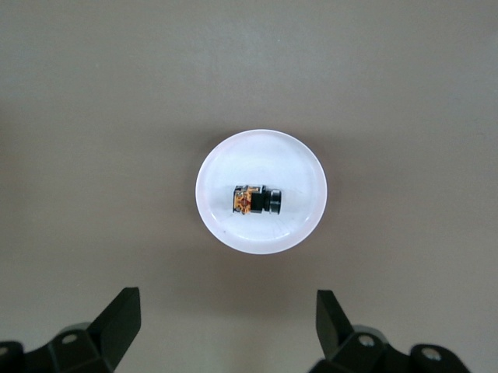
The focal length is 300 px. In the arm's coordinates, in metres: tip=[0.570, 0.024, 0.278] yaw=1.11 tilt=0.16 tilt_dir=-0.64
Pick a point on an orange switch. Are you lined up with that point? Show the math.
Orange switch: pixel (254, 200)
Where the gripper would land: (246, 177)
Error right in the picture ≈ 0.012 m
Error up in the picture ≈ -0.026 m
Picture right, in the arm's axes = (cos(yaw), sin(yaw)) = (cos(1.11), sin(1.11)) = (0.445, 0.896)
Picture up, in the arm's axes = (-sin(yaw), cos(yaw)) = (-0.896, 0.445)
Move = error right × picture right + error up × picture up = 0.012 × (0.445, 0.896) + (-0.026) × (-0.896, 0.445) = (0.029, -0.001) m
Target = tip + move = (0.570, 0.024) + (0.029, -0.001) = (0.599, 0.023) m
Length of the move = √(0.029² + (-0.001)²) = 0.029 m
Lined up (within 0.02 m)? 0.029 ≥ 0.02, so no
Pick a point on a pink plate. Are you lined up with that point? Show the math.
Pink plate: pixel (299, 160)
Where the gripper would land: (246, 177)
Error right in the picture ≈ 0.075 m
Error up in the picture ≈ 0.025 m
Picture right, in the arm's axes = (cos(yaw), sin(yaw)) = (cos(1.11), sin(1.11)) = (0.445, 0.896)
Picture up, in the arm's axes = (-sin(yaw), cos(yaw)) = (-0.896, 0.445)
Move = error right × picture right + error up × picture up = 0.075 × (0.445, 0.896) + 0.025 × (-0.896, 0.445) = (0.011, 0.078) m
Target = tip + move = (0.570, 0.024) + (0.011, 0.078) = (0.581, 0.102) m
Length of the move = √(0.011² + 0.078²) = 0.079 m
Lined up (within 0.02 m)? 0.079 ≥ 0.02, so no
